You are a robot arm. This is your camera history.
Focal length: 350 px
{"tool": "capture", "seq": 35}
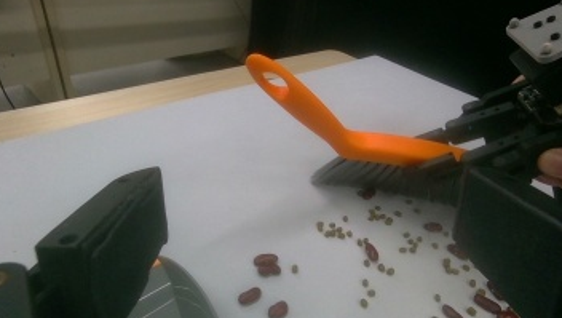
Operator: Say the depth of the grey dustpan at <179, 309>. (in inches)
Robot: 8.1
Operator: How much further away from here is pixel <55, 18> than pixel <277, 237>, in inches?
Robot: 36.5
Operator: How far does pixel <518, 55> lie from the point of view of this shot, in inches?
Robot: 9.1
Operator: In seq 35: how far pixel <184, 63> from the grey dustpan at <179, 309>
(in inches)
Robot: 70.3
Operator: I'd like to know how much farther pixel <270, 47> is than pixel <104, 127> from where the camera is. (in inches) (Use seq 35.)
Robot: 49.7
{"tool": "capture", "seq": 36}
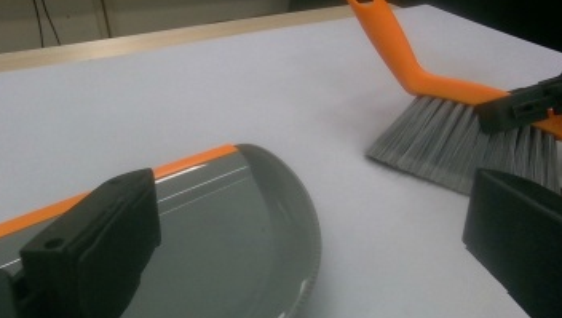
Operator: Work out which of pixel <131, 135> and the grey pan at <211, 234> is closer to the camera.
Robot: grey pan at <211, 234>
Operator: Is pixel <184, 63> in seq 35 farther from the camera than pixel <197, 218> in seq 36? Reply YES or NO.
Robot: YES
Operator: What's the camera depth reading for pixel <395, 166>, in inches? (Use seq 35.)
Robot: 12.4
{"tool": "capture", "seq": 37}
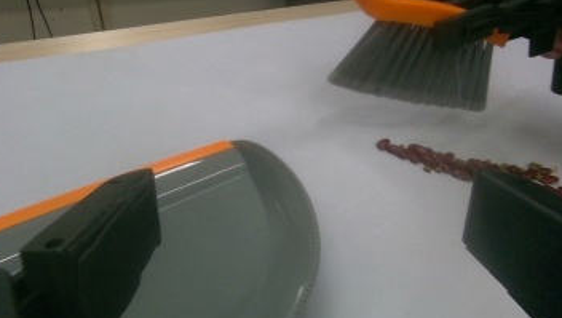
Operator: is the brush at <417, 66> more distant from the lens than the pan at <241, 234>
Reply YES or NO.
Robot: YES
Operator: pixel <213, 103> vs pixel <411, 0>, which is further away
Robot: pixel <213, 103>
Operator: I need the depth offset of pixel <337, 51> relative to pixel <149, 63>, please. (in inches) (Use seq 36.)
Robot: 3.0
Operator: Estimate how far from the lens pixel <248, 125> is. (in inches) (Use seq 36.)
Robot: 11.6
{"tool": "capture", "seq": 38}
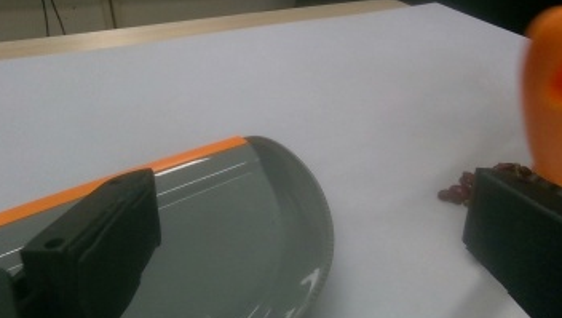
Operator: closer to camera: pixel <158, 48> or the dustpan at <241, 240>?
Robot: dustpan at <241, 240>
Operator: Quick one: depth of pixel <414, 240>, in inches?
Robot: 8.5
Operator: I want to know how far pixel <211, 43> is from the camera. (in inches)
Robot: 15.4
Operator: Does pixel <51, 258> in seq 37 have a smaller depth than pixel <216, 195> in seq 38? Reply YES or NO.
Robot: YES
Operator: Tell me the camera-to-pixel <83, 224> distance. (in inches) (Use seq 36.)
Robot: 2.4
